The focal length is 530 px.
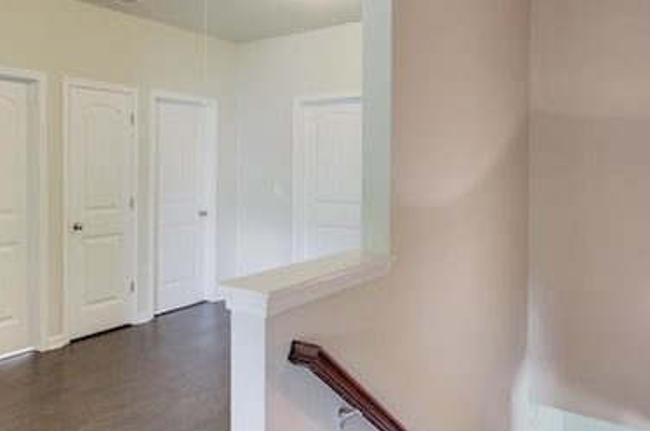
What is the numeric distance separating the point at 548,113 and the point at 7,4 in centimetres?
382

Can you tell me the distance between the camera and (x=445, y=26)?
239 centimetres

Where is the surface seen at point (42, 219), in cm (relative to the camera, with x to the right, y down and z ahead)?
(-205, 3, 372)

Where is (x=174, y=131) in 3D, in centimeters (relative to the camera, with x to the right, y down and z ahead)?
(-142, -79, 485)

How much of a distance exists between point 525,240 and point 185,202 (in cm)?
298

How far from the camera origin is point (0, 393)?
314 centimetres

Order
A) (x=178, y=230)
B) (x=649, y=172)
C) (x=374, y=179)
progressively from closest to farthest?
1. (x=374, y=179)
2. (x=649, y=172)
3. (x=178, y=230)

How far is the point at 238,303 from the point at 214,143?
13.0ft

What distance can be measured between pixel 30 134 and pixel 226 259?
2.38 meters

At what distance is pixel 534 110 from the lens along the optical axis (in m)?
3.85

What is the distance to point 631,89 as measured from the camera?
358 cm

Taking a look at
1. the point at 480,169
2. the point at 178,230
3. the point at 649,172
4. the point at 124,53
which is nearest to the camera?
the point at 480,169

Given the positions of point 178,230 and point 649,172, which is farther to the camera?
point 178,230

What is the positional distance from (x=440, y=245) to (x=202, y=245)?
333 cm

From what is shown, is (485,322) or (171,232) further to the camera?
(171,232)

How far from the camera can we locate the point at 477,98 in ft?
9.32

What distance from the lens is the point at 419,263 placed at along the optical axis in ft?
7.50

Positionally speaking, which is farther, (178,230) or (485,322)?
(178,230)

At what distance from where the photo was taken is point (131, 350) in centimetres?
395

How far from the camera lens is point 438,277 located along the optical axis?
2.48m

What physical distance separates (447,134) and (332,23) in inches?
105

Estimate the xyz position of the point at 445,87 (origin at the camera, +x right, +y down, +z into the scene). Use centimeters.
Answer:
(53, -58, 242)

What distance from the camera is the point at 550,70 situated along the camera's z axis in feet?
12.5
